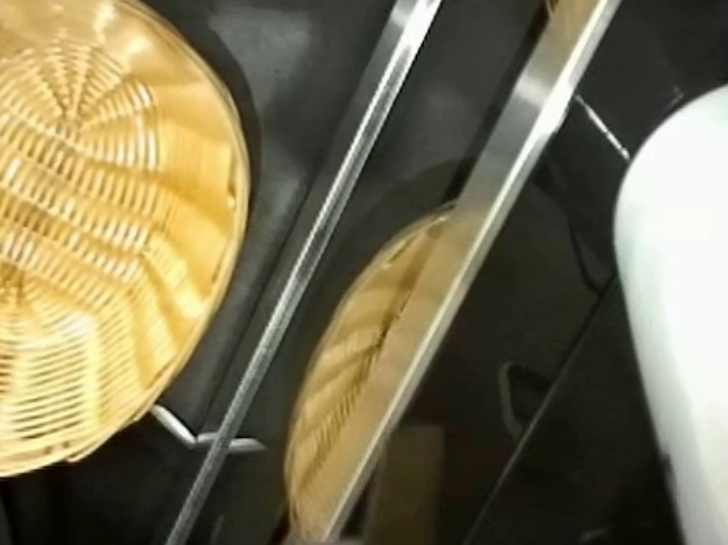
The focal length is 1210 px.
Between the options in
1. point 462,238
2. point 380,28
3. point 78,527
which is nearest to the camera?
point 462,238

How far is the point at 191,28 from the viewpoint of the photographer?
0.536 m

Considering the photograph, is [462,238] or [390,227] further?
[390,227]

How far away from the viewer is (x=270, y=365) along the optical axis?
0.551 metres

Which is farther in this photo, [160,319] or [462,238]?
[160,319]

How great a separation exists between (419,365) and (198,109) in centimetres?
28.1

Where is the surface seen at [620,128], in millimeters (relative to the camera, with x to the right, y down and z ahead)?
(49, -28, 230)

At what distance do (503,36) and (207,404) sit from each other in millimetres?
223

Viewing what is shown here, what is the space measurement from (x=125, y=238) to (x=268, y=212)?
2.75 inches

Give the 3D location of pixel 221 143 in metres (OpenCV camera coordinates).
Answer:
(-0.056, -0.052, 0.509)

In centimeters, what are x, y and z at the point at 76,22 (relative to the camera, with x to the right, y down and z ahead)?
(-11.1, -9.8, 50.9)

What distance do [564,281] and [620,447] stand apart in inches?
1.72

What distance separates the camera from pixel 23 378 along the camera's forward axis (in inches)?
22.88

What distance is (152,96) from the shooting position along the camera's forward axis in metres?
0.540

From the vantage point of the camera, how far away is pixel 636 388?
255 mm

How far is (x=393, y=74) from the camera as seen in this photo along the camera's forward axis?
0.479 m

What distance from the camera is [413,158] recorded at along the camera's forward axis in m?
0.504

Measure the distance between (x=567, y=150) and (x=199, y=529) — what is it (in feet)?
1.305

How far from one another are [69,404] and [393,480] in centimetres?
45.2

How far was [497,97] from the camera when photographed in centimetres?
48.3

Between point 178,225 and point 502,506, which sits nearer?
point 502,506

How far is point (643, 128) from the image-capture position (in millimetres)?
230

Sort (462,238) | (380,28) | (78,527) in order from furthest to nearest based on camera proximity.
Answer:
(78,527)
(380,28)
(462,238)
